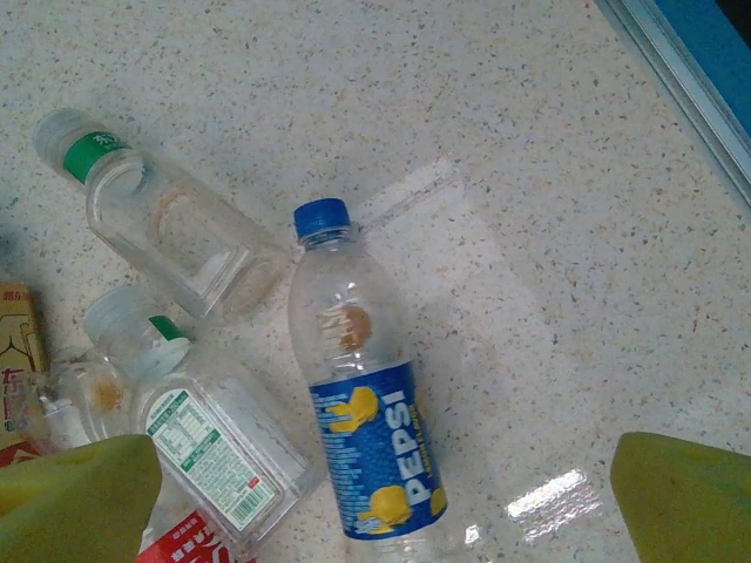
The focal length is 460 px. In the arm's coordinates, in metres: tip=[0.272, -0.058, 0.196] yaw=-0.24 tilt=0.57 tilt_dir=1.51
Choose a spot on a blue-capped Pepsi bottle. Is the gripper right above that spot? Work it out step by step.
Blue-capped Pepsi bottle: pixel (358, 411)
Where the gripper would land: (414, 382)
Offset right in the picture ≈ -0.026 m
Offset up in the picture ≈ -0.012 m
Picture right, in the arm's axes = (cos(yaw), sin(yaw)) = (cos(-0.24), sin(-0.24)) = (0.971, -0.238)
Picture up, in the arm's axes = (-sin(yaw), cos(yaw)) = (0.238, 0.971)
Move = offset right × picture right + offset up × picture up = -0.026 × (0.971, -0.238) + (-0.012) × (0.238, 0.971) = (-0.028, -0.005) m
Target = tip + move = (0.272, -0.058) + (-0.028, -0.005) = (0.244, -0.063) m
Distance to move = √((-0.028)² + (-0.005)²) = 0.028 m
Lined up (within 0.02 m)? 0.028 ≥ 0.02, so no
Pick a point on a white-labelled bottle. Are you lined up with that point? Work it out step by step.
White-labelled bottle: pixel (211, 452)
Where the gripper would land: (414, 382)
Offset right in the picture ≈ -0.100 m
Offset up in the picture ≈ -0.034 m
Picture right, in the arm's axes = (cos(yaw), sin(yaw)) = (cos(-0.24), sin(-0.24)) = (0.971, -0.238)
Picture up, in the arm's axes = (-sin(yaw), cos(yaw)) = (0.238, 0.971)
Move = offset right × picture right + offset up × picture up = -0.100 × (0.971, -0.238) + (-0.034) × (0.238, 0.971) = (-0.105, -0.009) m
Target = tip + move = (0.272, -0.058) + (-0.105, -0.009) = (0.167, -0.067) m
Distance to move = √((-0.105)² + (-0.009)²) = 0.105 m
Lined up (within 0.02 m)? 0.105 ≥ 0.02, so no
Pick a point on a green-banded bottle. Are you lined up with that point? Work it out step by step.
Green-banded bottle: pixel (164, 217)
Where the gripper would land: (414, 382)
Offset right in the picture ≈ -0.133 m
Offset up in the picture ≈ 0.088 m
Picture right, in the arm's axes = (cos(yaw), sin(yaw)) = (cos(-0.24), sin(-0.24)) = (0.971, -0.238)
Picture up, in the arm's axes = (-sin(yaw), cos(yaw)) = (0.238, 0.971)
Move = offset right × picture right + offset up × picture up = -0.133 × (0.971, -0.238) + 0.088 × (0.238, 0.971) = (-0.108, 0.117) m
Target = tip + move = (0.272, -0.058) + (-0.108, 0.117) = (0.164, 0.059) m
Distance to move = √((-0.108)² + 0.117²) = 0.159 m
Lined up (within 0.02 m)? 0.159 ≥ 0.02, so no
